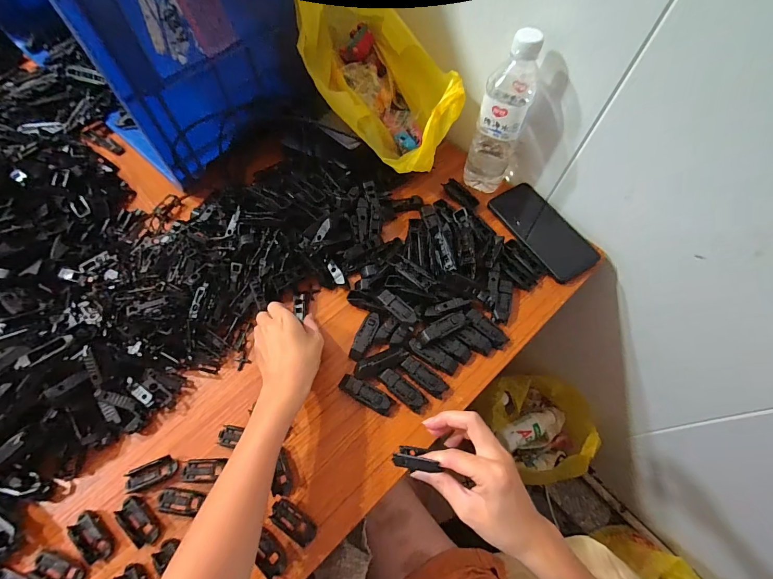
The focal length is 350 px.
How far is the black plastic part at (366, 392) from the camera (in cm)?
40.5
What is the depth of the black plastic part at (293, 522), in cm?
35.0
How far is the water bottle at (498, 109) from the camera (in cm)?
47.6
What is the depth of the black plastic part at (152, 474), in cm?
36.6
